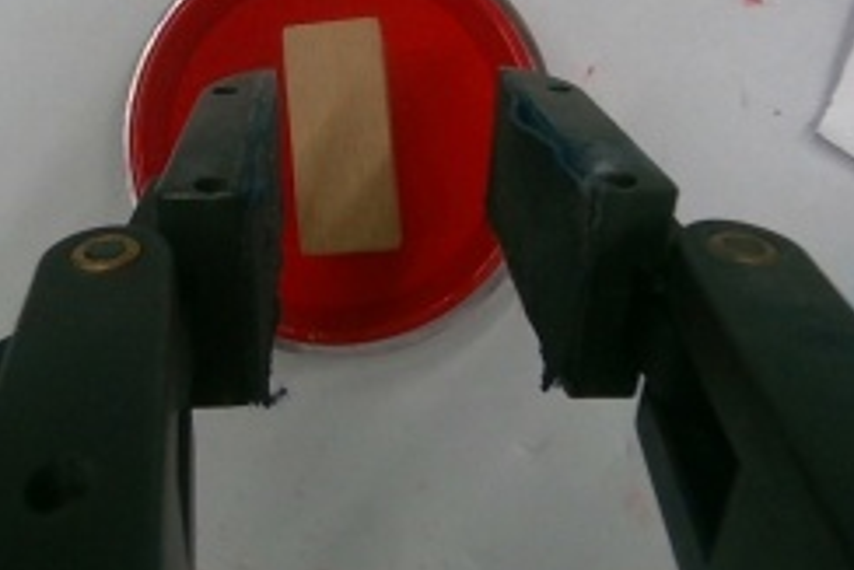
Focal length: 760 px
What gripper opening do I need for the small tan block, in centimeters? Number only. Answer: 1.4
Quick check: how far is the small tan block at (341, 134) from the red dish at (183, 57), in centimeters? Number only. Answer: 4.9
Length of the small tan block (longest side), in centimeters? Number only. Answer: 3.2
